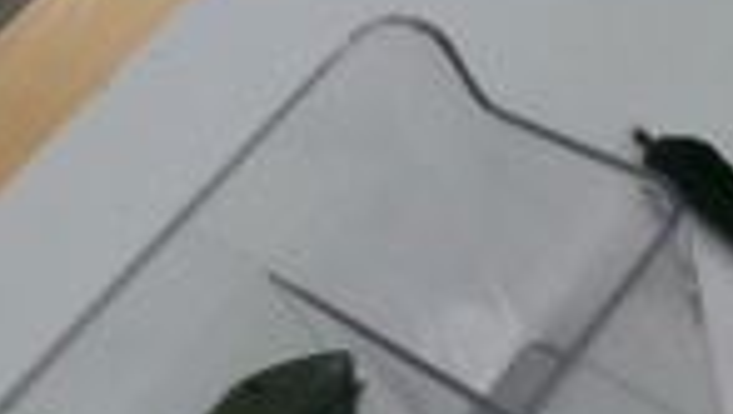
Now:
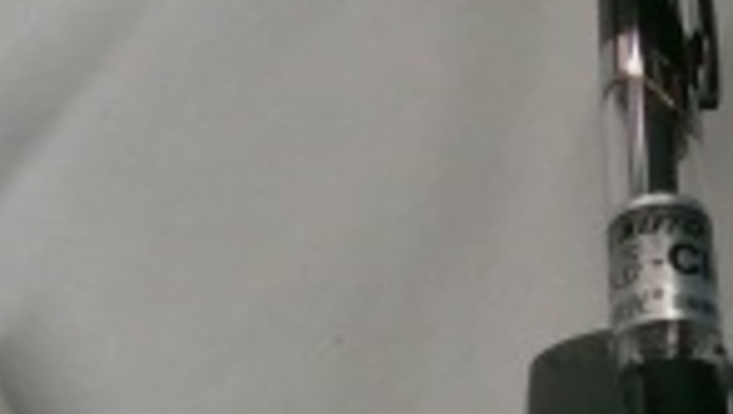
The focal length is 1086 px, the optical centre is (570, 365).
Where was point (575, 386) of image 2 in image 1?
moved
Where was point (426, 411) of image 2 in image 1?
out of view
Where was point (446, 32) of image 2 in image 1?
out of view
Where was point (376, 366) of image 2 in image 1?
out of view
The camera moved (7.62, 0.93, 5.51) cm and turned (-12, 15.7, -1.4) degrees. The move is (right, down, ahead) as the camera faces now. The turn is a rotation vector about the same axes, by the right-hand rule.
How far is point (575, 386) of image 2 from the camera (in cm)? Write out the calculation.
Same point in image 1: it moved, so can't triangulate
Depth by eye ≈ 9.2 cm
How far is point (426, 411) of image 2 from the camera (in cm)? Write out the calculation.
Same point in image 1: out of view, so can't triangulate
Depth by eye ≈ 17.1 cm
